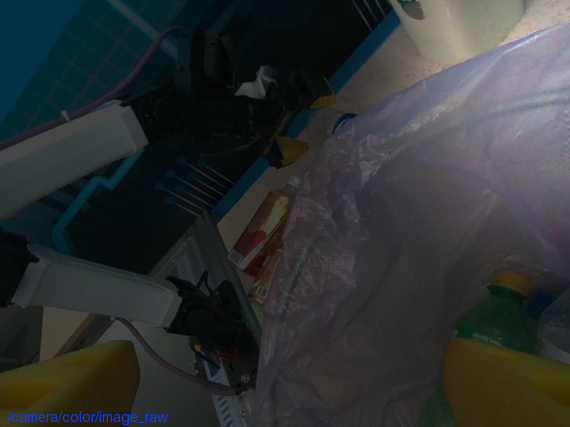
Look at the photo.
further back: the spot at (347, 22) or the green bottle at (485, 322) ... The spot at (347, 22)
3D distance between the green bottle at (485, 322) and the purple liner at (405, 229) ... 13.6 centimeters
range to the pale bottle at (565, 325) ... 27.0 centimeters
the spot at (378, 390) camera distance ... 27.1 centimeters
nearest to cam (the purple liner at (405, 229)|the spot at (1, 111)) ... The purple liner at (405, 229)
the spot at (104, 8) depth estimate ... 55.1 centimeters
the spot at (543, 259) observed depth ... 29.6 centimeters
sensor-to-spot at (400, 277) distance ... 26.3 centimeters
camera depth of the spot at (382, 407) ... 27.3 centimeters
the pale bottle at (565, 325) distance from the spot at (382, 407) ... 14.9 centimeters
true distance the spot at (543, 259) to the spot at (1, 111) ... 73.9 centimeters
